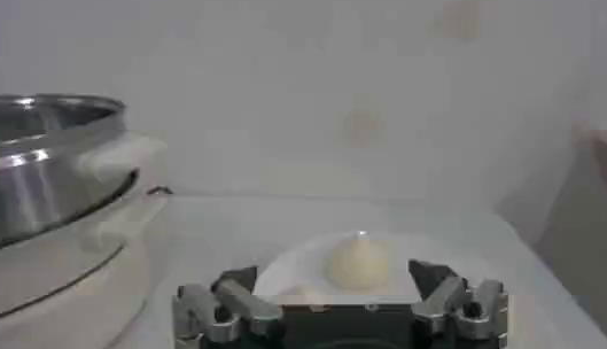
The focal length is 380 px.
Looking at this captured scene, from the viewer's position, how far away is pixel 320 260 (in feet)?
1.650

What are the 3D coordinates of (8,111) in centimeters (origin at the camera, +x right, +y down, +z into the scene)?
(-34.9, -7.4, 45.3)

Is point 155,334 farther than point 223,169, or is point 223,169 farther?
point 223,169

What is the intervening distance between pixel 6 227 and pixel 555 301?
0.539 metres

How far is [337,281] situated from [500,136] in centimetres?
41.6

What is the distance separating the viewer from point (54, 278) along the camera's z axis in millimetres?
313

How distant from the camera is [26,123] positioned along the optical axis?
1.509 ft

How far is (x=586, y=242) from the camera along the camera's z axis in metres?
0.706

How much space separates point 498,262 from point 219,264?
15.46 inches

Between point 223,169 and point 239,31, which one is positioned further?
point 223,169

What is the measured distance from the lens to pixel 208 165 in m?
0.701

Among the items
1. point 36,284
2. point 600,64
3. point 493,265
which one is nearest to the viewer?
point 36,284

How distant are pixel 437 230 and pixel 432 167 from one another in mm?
133

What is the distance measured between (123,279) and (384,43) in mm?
515

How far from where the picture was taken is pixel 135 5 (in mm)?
627

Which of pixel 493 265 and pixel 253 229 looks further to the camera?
pixel 253 229

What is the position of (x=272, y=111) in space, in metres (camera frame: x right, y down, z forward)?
(-0.054, -0.110, 0.666)

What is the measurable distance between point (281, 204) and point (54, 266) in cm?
43.4

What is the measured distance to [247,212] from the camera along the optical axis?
71.3 cm

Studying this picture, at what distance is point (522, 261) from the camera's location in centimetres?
49.7

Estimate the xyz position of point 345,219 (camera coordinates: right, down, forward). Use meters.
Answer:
(0.075, 0.080, 0.657)

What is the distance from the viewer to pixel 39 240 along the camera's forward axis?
0.297 meters

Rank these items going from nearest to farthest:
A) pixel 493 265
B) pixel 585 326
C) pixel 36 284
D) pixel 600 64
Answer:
pixel 36 284 → pixel 585 326 → pixel 493 265 → pixel 600 64
